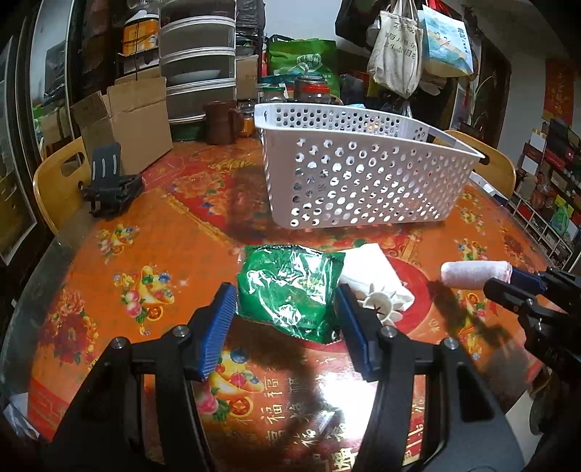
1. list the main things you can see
white basket, green shiny packet, crumpled white item, cardboard box, brown mug, stacked containers, hanging bags, chairs
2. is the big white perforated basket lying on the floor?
no, it's on the table
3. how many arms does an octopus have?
eight
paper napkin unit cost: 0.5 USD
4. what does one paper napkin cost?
0.5 USD
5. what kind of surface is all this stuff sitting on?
a table with an orange fruit-and-flower patterned cover
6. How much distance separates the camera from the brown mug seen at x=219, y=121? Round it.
49 cm
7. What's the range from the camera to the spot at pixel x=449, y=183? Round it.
22 cm
